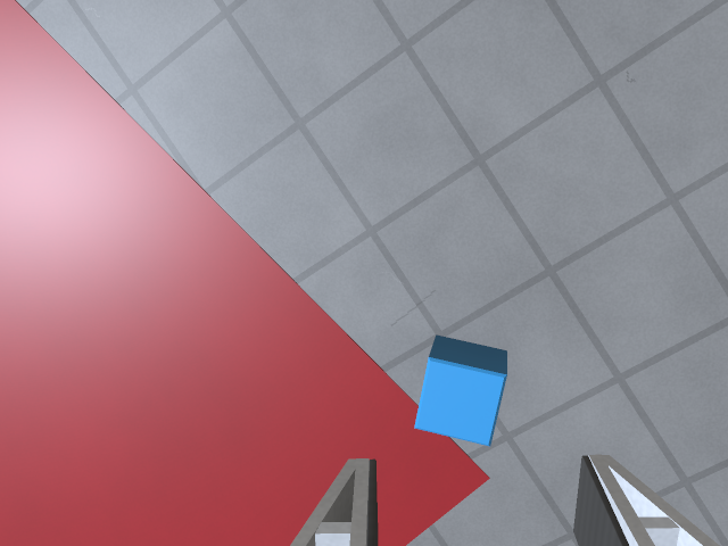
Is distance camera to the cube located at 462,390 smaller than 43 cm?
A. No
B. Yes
B. Yes
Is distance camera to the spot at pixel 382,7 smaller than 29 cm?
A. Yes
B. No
A. Yes
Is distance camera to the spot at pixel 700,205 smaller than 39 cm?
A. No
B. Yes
B. Yes
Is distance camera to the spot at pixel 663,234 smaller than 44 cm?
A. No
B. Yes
B. Yes
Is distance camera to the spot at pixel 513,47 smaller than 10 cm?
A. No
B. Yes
A. No
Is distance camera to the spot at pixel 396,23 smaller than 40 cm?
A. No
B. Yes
B. Yes
